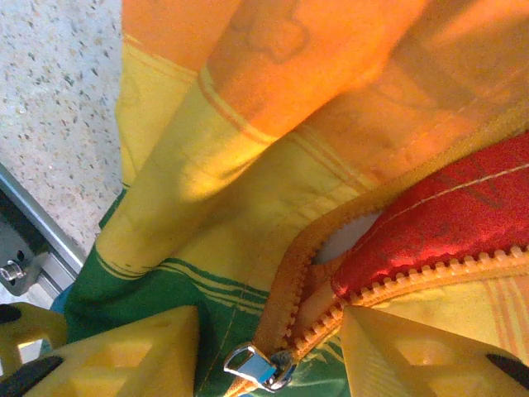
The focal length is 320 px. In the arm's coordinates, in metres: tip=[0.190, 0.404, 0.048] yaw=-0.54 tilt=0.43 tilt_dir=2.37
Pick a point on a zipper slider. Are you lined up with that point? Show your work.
Zipper slider: pixel (270, 374)
Spot straight below the gripper: (270, 322)
Gap right in the picture ≈ 0.005 m
Gap up in the picture ≈ -0.010 m
Picture right, in the arm's axes = (cos(yaw), sin(yaw)) = (cos(-0.54), sin(-0.54)) = (0.858, -0.514)
Picture up, in the arm's axes = (-sin(yaw), cos(yaw)) = (0.514, 0.858)
Move = gap right × picture right + gap up × picture up = 0.005 × (0.858, -0.514) + (-0.010) × (0.514, 0.858) = (-0.001, -0.011) m
Target = tip + move = (0.190, 0.404) + (-0.001, -0.011) = (0.189, 0.393) m
Distance to move = √((-0.001)² + (-0.011)²) = 0.011 m
Lined up (within 0.02 m)? 0.011 < 0.02, so yes
